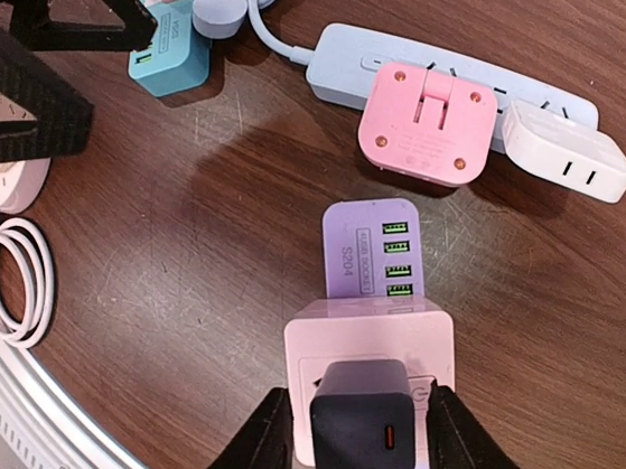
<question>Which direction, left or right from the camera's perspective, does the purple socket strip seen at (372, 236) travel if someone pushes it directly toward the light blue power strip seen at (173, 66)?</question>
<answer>Left.</answer>
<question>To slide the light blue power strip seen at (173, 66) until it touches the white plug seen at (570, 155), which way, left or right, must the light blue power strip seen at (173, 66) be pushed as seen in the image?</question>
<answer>Right.</answer>
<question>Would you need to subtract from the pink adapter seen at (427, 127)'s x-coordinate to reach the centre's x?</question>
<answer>Yes.</answer>
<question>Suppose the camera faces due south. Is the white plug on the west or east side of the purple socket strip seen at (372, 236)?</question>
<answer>West.</answer>
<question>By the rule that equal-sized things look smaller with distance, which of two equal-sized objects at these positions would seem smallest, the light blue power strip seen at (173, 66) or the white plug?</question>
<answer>The light blue power strip.</answer>
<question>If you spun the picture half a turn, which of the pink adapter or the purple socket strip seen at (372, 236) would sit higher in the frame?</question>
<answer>The purple socket strip.</answer>
